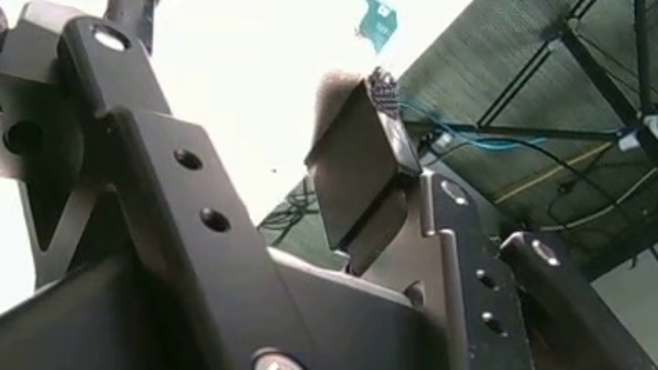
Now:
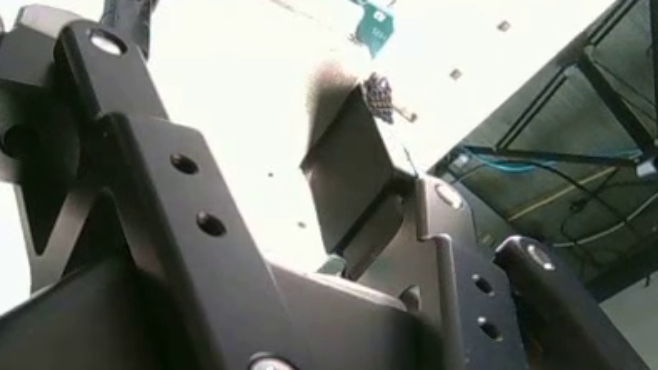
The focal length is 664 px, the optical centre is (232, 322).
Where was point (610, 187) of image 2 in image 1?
[599, 168]
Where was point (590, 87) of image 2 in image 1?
[575, 62]
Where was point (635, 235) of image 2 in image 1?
[624, 218]
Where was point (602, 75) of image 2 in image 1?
[586, 50]
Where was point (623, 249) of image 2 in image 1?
[612, 232]
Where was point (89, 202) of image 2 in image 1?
on the gripper
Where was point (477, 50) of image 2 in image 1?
out of view
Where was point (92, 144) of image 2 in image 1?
on the gripper
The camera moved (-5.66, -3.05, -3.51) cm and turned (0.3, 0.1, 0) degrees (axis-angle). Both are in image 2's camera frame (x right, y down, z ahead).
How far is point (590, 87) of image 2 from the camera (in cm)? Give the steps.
In image 1: (575, 62)
Lens distortion: small
Corrected for the turn = (575, 62) rotated by (-0.3, -0.1, 0) degrees = (573, 66)
Parallax in y = 66 − 87 = -21 px
Pixels from centre = 66 − 322 = -256 px
Depth = (focal length × move down − pixels from centre × move ahead) / parallax = (664 × (-3.05) − (-256) × (-3.51)) / (-21) = (-2025.2 − 898.56) / (-21) = -2923.76 / (-21) = 139.2 cm
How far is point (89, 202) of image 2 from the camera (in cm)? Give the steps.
In image 1: it moves with the camera, so can't triangulate
Estimated depth ≈ 10.2 cm
